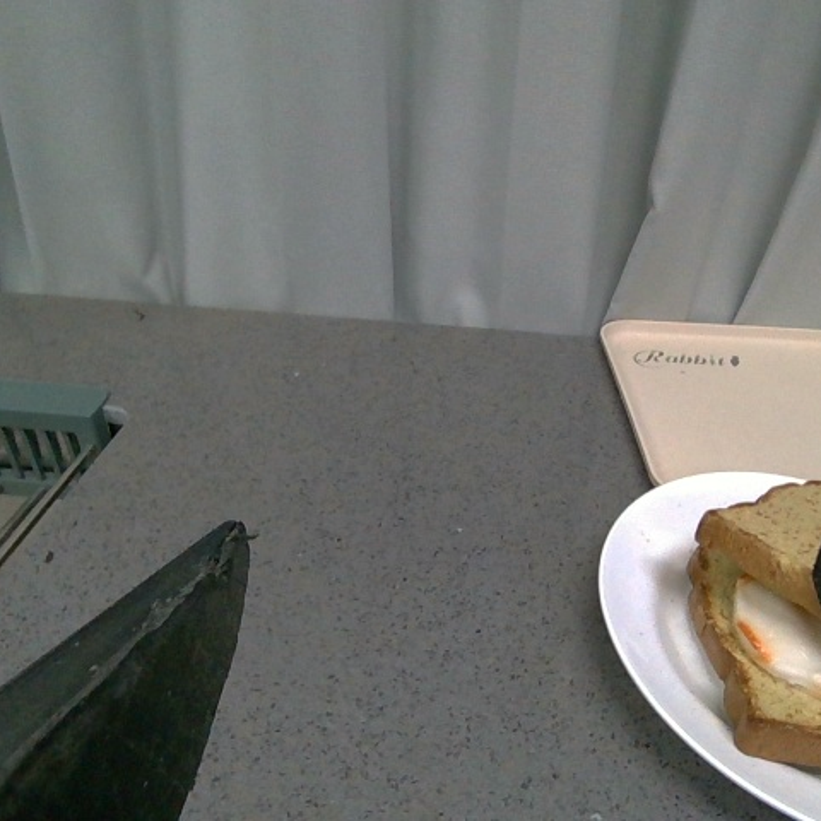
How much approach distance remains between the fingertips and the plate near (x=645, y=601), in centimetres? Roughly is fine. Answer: 19 cm.
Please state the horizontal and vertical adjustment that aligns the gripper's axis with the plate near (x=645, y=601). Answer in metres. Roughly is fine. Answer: Move the gripper 0.09 m to the right and 0.20 m down.
